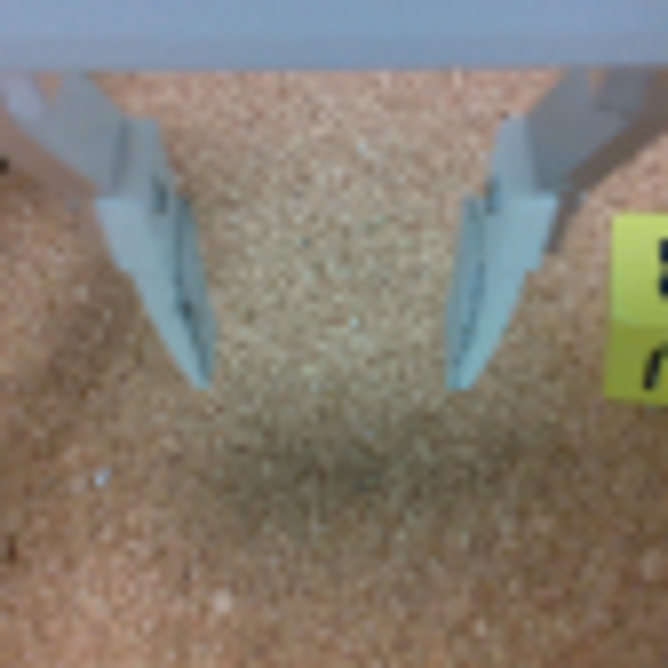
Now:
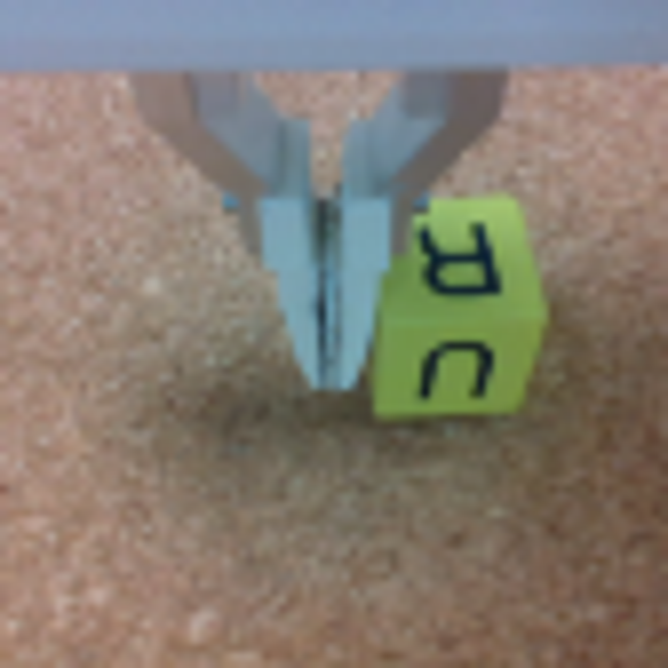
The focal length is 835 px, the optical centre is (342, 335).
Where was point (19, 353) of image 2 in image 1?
[416, 298]
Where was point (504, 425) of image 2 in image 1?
out of view
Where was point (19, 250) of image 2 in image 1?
[398, 204]
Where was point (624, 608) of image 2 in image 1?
out of view
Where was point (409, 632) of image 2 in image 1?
out of view
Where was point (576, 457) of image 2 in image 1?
out of view
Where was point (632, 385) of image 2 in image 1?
out of view
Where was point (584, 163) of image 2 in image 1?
out of view
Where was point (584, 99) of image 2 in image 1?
out of view
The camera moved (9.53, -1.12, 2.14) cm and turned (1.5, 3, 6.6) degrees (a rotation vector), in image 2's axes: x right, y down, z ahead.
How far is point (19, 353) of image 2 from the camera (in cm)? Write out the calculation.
In image 1: (416, 298)
Lens distortion: small
Without the rotation = (416, 298) rotated by (-1.5, -3, -6.6) degrees = (369, 314)
Shift in x = 369 - 19 = 350 px
Pixels from centre = 369 - 342 = 27 px
Depth = (focal length * move right - pixels from centre * move ahead) / shift = (835 * 9.53 - 27 * 2.14) / 350 = (7957.55 - 57.78) / 350 = 7899.77 / 350 = 22.6 cm
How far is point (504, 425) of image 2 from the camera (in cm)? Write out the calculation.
In image 1: out of view, so can't triangulate
Depth: about 19.1 cm
